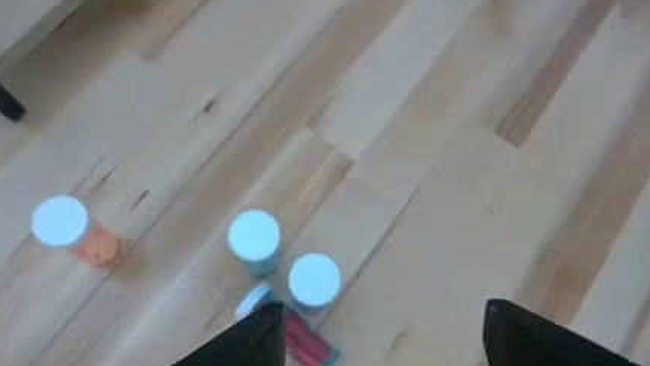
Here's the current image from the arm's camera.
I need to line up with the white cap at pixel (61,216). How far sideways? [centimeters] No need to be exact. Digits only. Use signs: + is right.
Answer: -15
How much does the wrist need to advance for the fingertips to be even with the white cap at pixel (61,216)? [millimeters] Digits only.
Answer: 137
